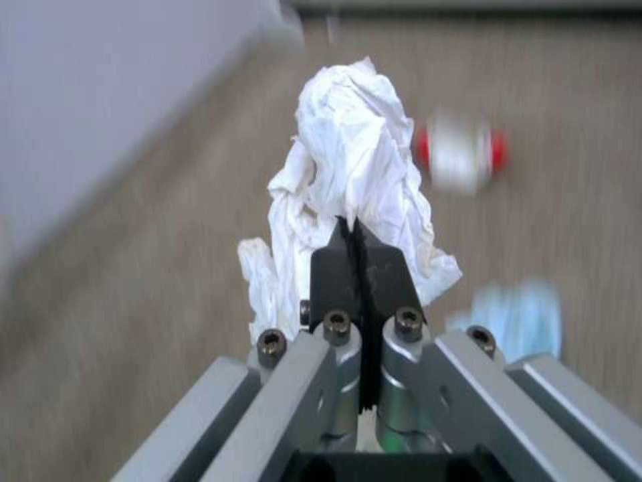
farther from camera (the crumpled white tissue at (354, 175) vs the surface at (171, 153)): The surface at (171, 153)
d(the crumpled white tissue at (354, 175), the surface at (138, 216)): 0.595 m
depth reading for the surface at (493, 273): 0.439 m
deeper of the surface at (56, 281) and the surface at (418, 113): The surface at (418, 113)
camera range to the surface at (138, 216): 0.619 m
